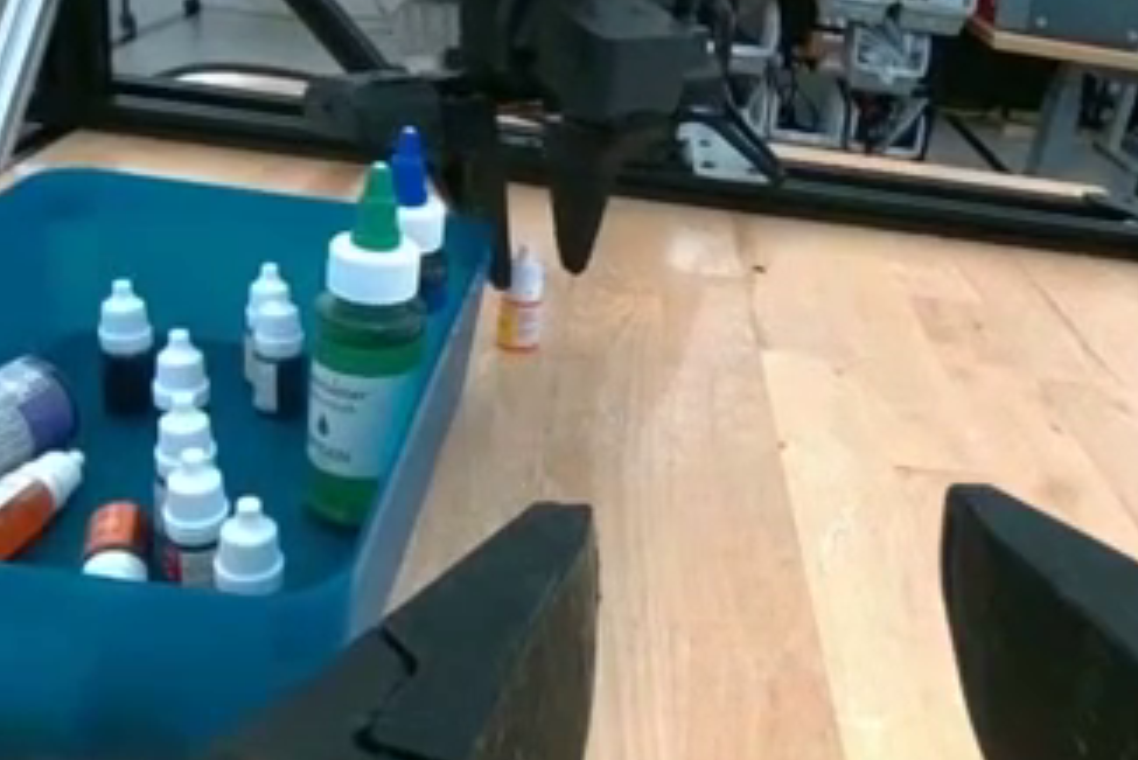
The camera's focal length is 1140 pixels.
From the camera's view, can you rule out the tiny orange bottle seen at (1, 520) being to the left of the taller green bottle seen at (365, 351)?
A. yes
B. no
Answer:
B. no
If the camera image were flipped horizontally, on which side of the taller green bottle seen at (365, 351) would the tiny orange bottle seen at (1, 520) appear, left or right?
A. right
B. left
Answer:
A. right
